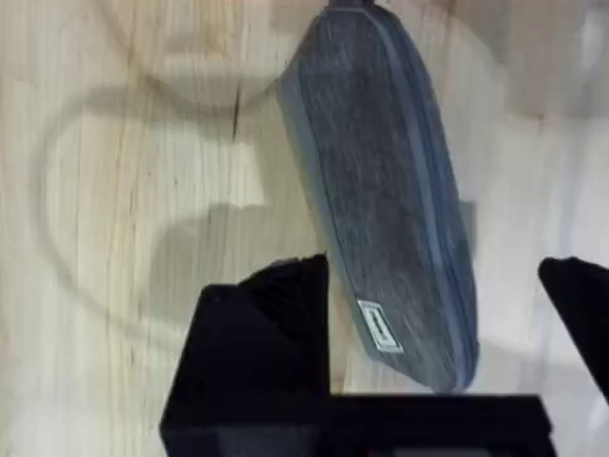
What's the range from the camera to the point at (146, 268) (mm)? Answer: 307
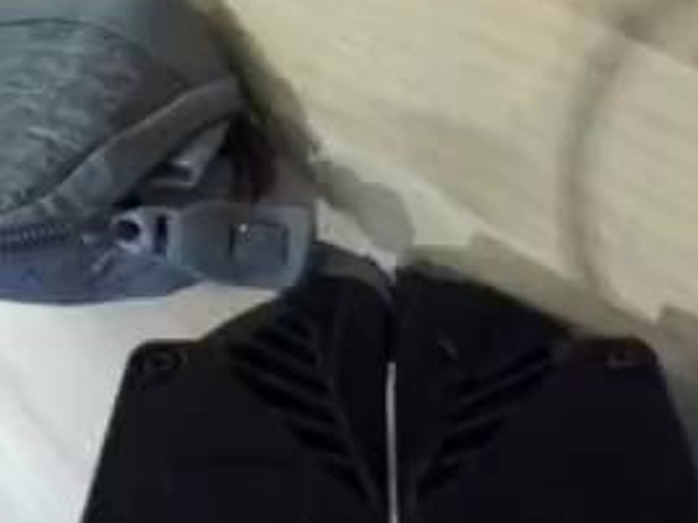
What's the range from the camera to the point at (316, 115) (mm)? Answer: 216
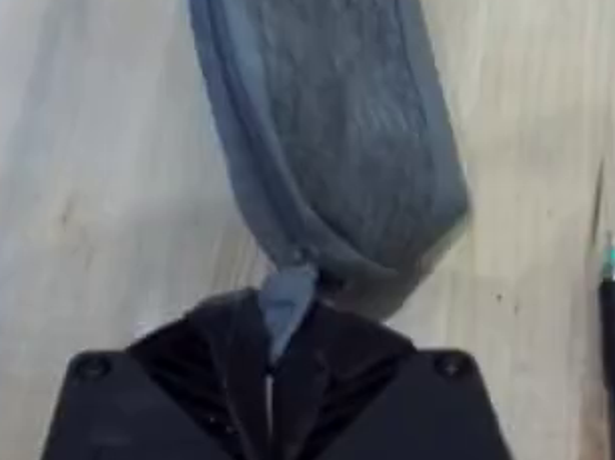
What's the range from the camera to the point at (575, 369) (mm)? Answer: 245
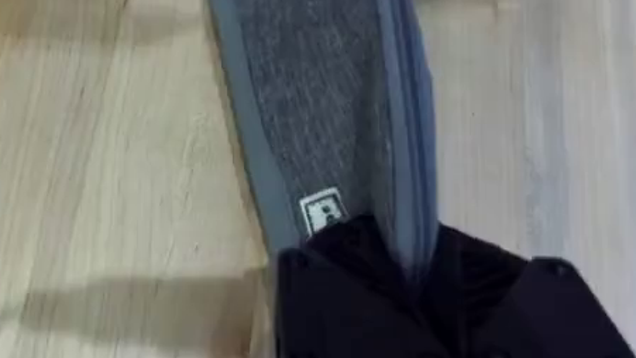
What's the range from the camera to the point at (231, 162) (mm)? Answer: 260
